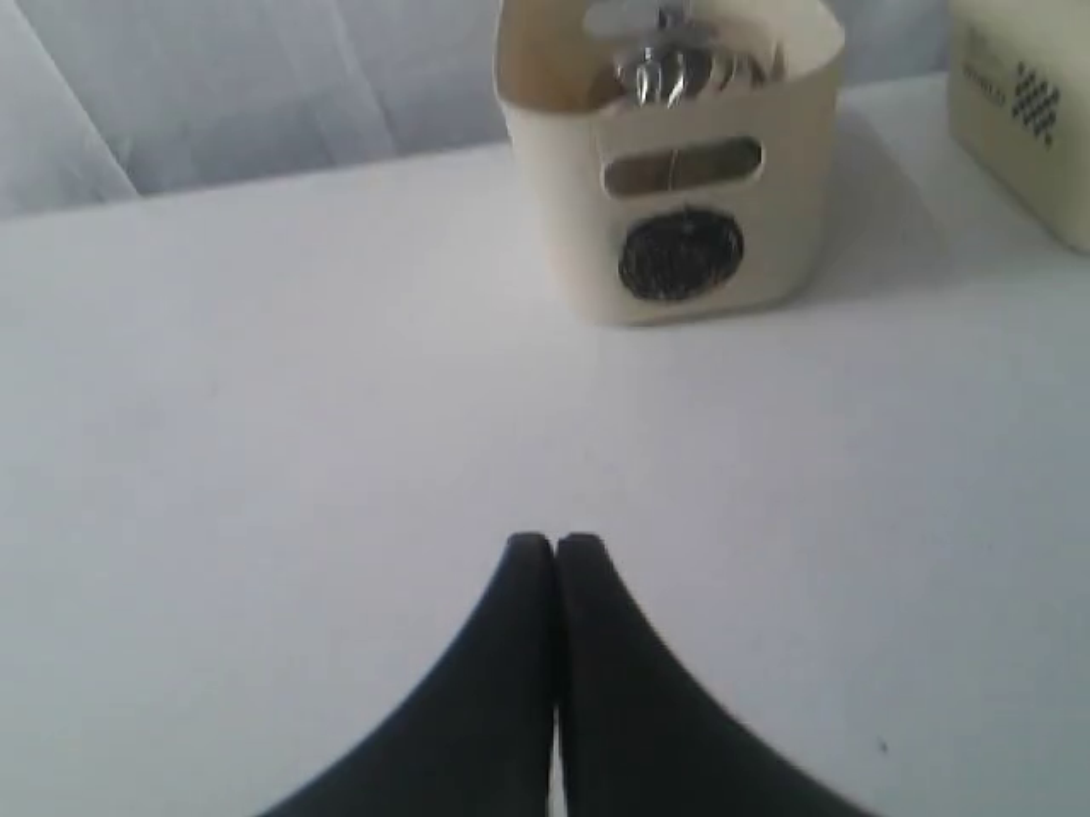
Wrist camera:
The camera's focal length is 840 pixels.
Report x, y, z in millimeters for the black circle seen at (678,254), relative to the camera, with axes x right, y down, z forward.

(73, -62, 448)

